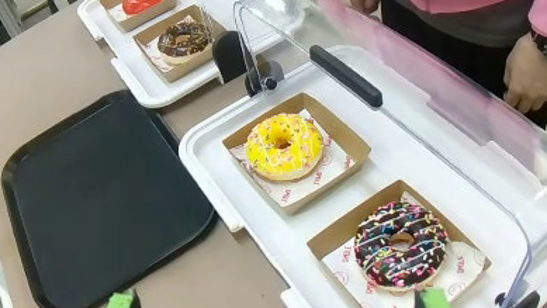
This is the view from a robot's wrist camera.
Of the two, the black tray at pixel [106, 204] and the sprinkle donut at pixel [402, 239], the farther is the black tray.
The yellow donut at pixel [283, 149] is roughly 9 cm across.
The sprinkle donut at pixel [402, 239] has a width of 9 cm.
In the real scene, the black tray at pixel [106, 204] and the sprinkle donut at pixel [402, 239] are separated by 39 cm, point to point.
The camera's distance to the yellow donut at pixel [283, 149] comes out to 62 cm.
